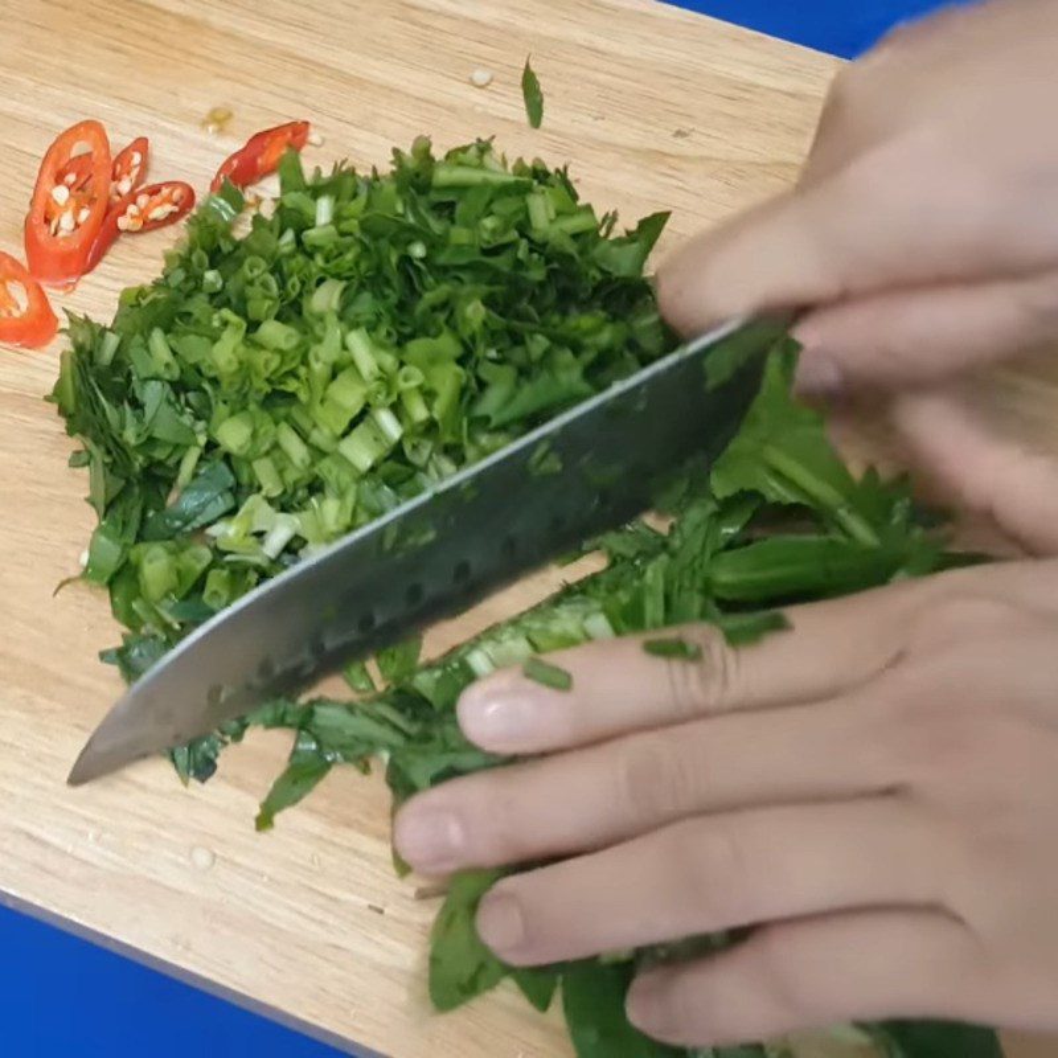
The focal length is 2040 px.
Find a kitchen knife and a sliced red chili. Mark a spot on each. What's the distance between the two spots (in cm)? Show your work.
Kitchen knife: at (445, 548), depth ≈ 41.4 cm
Sliced red chili: at (68, 204), depth ≈ 46.6 cm
Offset in the image plane ≈ 11.8 cm
Depth offset = 46.6 - 41.4 = 5.2 cm
Total distance = √(offset in the image plane² + depth offset²) = √(11.8² + 5.2²) = 12.9 cm
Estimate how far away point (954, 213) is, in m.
0.383
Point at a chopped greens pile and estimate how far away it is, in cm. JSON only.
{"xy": [335, 366], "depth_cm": 42.5}
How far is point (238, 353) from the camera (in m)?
0.428
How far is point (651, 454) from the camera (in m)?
0.427
